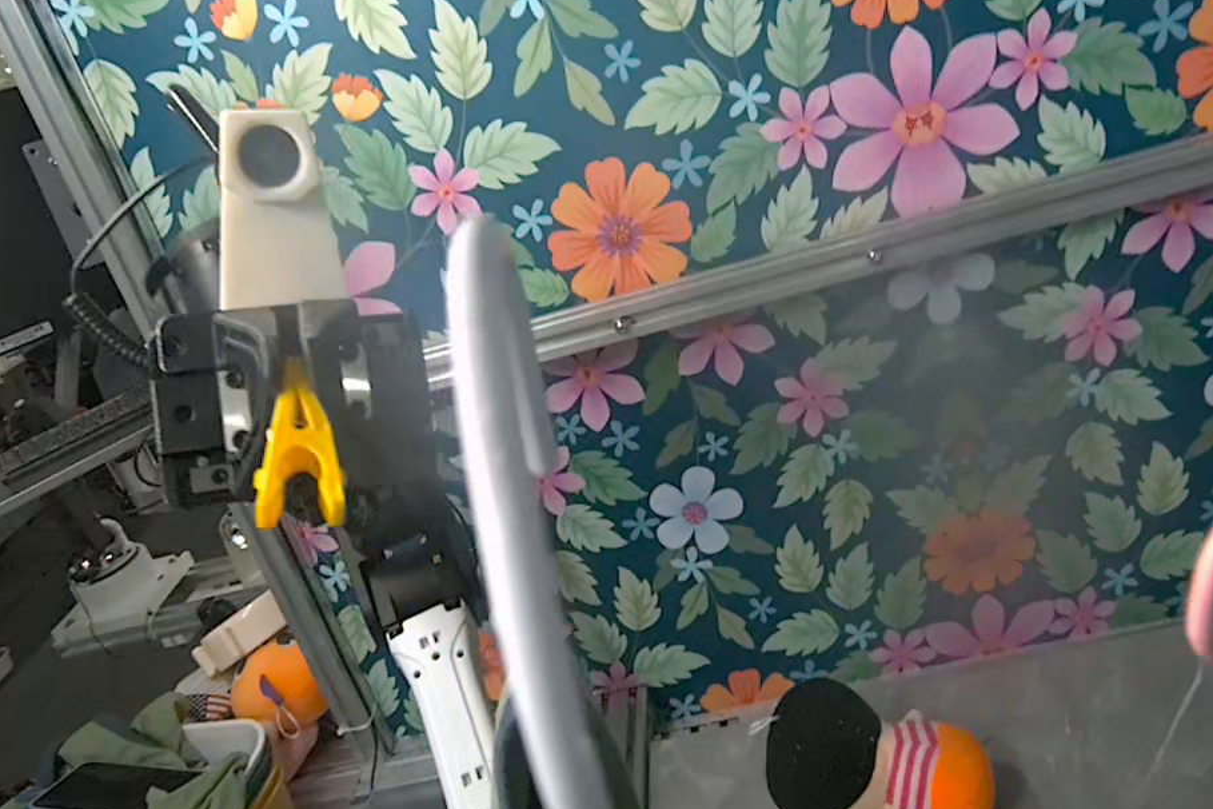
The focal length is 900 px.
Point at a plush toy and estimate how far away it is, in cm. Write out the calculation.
Position in the image: (854, 773)
Endpoints: (766, 763), (994, 782)
Span in pixels = √((994 − 766)² + (782 − 763)²) = 229 px
Actual span ≈ 16.9 cm
Distance from the camera = focal length × actual span ÷ span in pixels = 900 × 16.9 ÷ 229 = 66.4 cm
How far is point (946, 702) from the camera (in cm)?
83.2
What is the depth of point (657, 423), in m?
0.834
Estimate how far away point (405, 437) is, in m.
0.362
